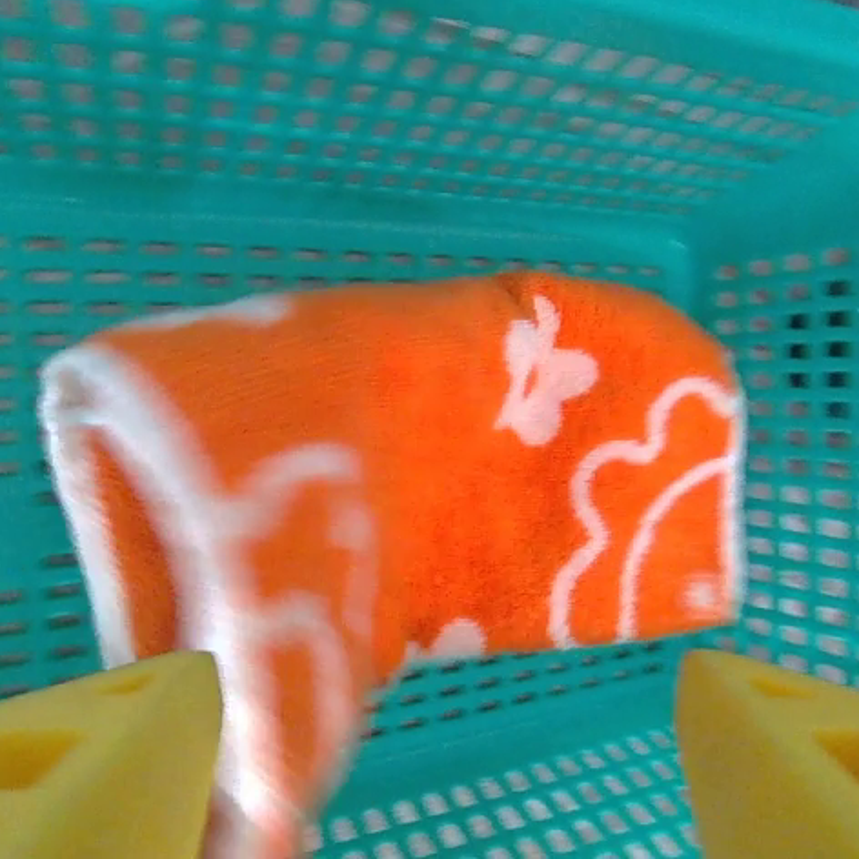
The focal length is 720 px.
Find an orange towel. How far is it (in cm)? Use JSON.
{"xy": [323, 486], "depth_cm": 18.2}
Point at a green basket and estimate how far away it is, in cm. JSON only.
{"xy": [79, 159], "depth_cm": 18.7}
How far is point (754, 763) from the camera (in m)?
0.07
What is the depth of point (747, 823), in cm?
7.5
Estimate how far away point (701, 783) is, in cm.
8.7
